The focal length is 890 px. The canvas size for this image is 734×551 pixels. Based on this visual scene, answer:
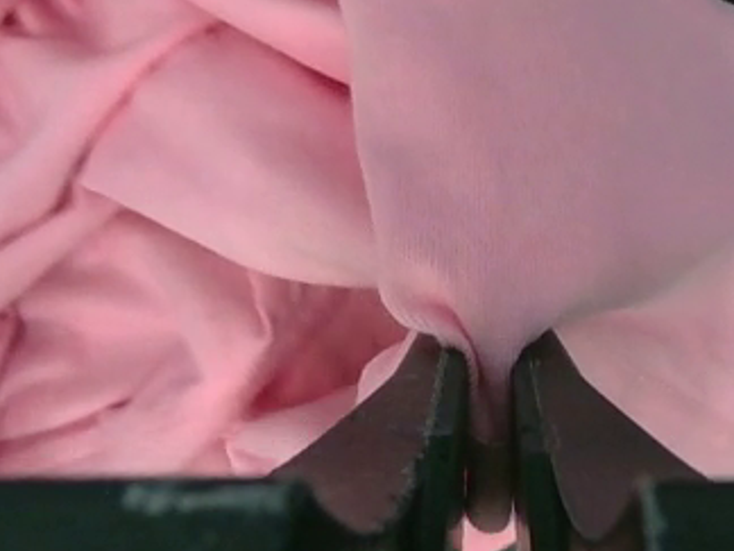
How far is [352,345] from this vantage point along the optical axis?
0.265 m

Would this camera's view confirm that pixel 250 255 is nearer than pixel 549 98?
No

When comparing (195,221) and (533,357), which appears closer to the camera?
(533,357)

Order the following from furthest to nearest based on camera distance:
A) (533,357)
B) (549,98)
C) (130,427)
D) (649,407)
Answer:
(130,427)
(649,407)
(549,98)
(533,357)

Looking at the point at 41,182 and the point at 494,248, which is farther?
the point at 41,182

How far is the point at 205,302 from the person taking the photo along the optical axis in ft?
0.894

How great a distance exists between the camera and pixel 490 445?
0.123 metres

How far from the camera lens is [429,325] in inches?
5.15

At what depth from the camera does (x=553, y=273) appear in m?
0.139

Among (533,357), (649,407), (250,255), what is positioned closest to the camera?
(533,357)

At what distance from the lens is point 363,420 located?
3.89 inches

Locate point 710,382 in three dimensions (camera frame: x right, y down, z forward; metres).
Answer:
(0.073, 0.023, 0.182)

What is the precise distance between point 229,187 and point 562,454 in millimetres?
179

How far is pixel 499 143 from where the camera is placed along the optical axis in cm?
14.6

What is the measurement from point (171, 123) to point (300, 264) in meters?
0.054

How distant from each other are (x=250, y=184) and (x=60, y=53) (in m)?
0.074

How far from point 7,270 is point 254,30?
10.6 cm

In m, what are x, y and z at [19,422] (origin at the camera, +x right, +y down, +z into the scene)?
(-0.106, 0.045, 0.296)

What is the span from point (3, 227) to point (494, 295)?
7.79 inches

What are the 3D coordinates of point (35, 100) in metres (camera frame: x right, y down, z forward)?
(-0.097, -0.052, 0.276)

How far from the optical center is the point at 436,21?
0.505 ft

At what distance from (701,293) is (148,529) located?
15.4 centimetres

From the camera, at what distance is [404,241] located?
137mm
